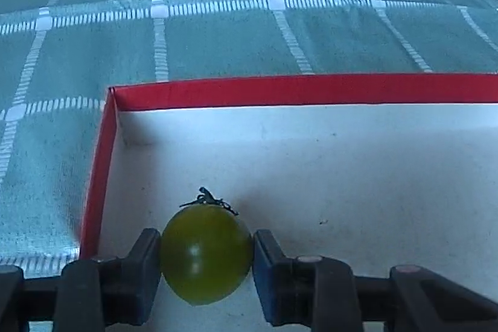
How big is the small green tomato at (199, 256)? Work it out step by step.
Real size ≈ 3.1 cm
Endpoints: (170, 286), (238, 217)
Size in pixels = √((238 - 170)² + (286 - 217)²) = 97 px
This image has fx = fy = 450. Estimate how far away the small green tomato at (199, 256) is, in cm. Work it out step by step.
Distance from the camera = focal length × real size / size in pixels = 450 × 3.1 / 97 = 14.4 cm
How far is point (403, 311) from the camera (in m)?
0.08
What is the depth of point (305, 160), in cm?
20.9
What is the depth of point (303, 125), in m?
0.22
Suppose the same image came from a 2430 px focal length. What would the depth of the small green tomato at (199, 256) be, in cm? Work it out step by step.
Distance from the camera = focal length × real size / size in pixels = 2430 × 3.1 / 97 = 77.7 cm
